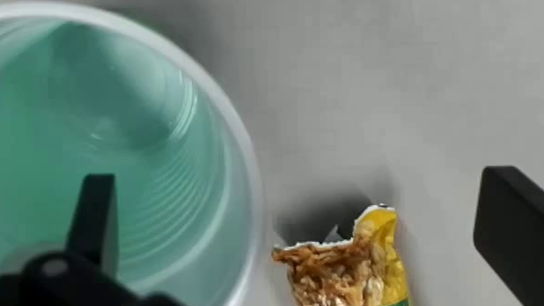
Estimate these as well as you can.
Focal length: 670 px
Work out how far the spot at (151, 188) is from the camera's viewpoint. Use cm. Reply in plain English. Answer: From the lens, the spot at (151, 188) is about 24.1 centimetres away.
depth of the spot at (525, 39)
Use cm. Reply in plain English. Answer: From where the picture was taken, the spot at (525, 39) is about 26.2 centimetres away.
Are the camera and the spot at (424, 52) separated by more than 13 centimetres? Answer: Yes
Could you estimate how far the spot at (281, 232) is from the camera, in cm? Reply in plain English. Answer: The camera's distance to the spot at (281, 232) comes out to 27.9 centimetres.
Compute the depth of the spot at (167, 95) in camera coordinates. Use cm. Reply in plain English. Answer: By my estimate, the spot at (167, 95) is 25.5 centimetres from the camera.
How far is the spot at (153, 277) from where the picture was taken, in cm? Reply in plain English. Answer: The camera's distance to the spot at (153, 277) comes out to 18.5 centimetres.
Say the depth of the spot at (176, 134). Use cm. Reply in plain English. Answer: The spot at (176, 134) has a depth from the camera of 25.8 centimetres.
